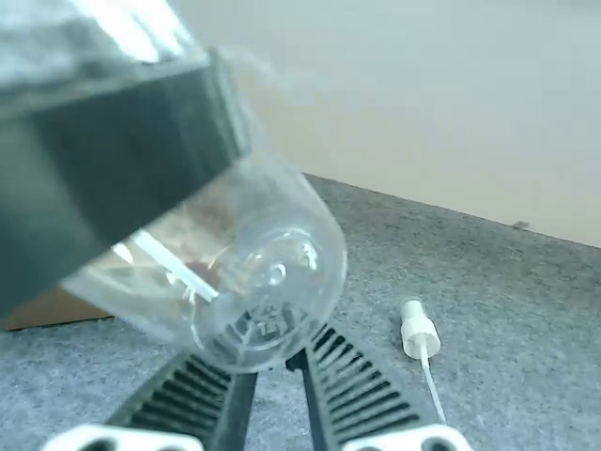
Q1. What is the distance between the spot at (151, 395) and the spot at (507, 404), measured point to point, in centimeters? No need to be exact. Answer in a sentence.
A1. The straight-line distance between the spot at (151, 395) and the spot at (507, 404) is 23 cm.

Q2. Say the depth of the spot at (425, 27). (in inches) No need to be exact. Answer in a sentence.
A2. The distance from the camera to the spot at (425, 27) is 15 in.

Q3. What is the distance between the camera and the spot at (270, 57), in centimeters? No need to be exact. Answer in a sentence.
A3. The depth of the spot at (270, 57) is 46 cm.

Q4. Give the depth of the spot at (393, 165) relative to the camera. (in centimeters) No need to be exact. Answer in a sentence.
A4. The estimated depth of the spot at (393, 165) from the camera is 45 cm.

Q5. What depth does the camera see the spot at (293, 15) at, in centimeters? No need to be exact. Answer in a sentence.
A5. The spot at (293, 15) sits 43 cm from the camera.

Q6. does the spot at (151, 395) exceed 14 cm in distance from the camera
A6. no

